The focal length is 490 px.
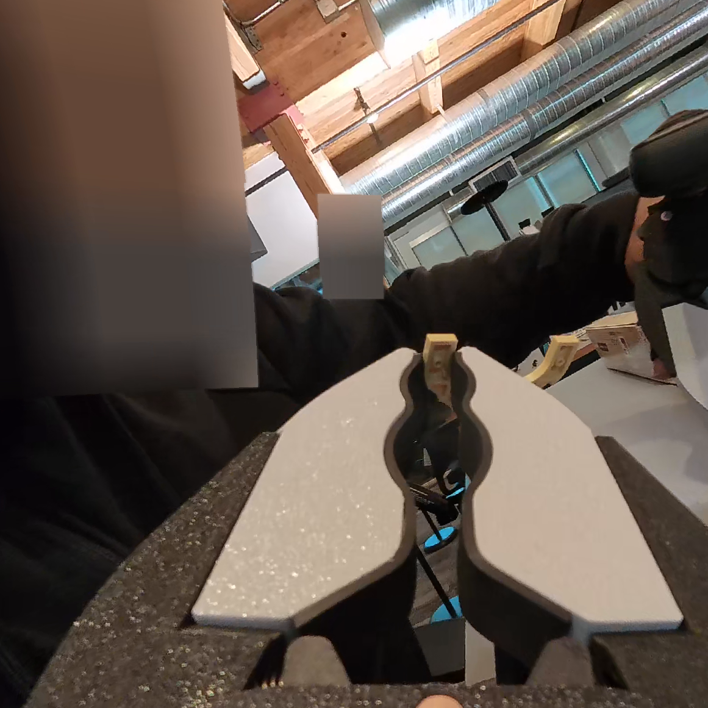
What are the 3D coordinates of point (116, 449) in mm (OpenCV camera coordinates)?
(-117, 52, 277)

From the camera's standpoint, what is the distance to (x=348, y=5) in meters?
3.255

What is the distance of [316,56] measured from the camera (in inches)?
132.72

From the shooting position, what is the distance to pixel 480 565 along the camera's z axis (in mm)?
66

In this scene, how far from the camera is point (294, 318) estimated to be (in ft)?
1.414

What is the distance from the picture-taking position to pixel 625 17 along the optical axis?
4.297 metres

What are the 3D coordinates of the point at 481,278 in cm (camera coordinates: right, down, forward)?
(11.4, -6.3, 41.2)

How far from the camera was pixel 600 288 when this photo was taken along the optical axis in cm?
35.7

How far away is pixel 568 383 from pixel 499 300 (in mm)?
507

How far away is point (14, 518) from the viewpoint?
0.750ft

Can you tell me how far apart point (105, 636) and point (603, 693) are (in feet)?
0.195

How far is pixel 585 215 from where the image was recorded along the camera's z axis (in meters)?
0.352

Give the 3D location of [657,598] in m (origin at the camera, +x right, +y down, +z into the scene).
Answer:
(0.041, 0.033, 0.058)

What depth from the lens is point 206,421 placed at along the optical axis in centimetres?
32.4
